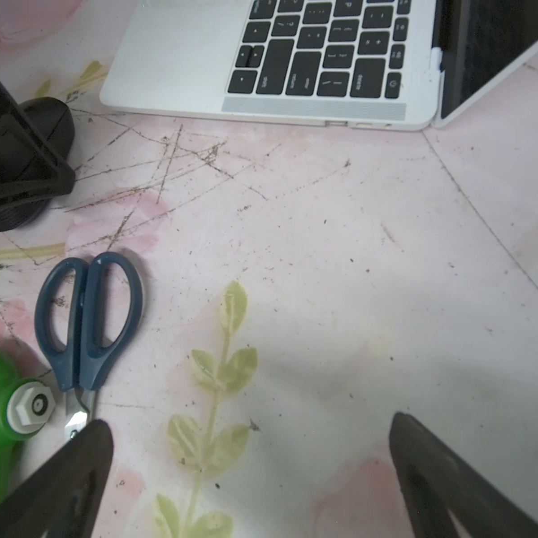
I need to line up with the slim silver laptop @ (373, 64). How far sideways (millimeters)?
71 millimeters right.
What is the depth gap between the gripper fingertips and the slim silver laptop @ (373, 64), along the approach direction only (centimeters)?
14.3 centimeters.
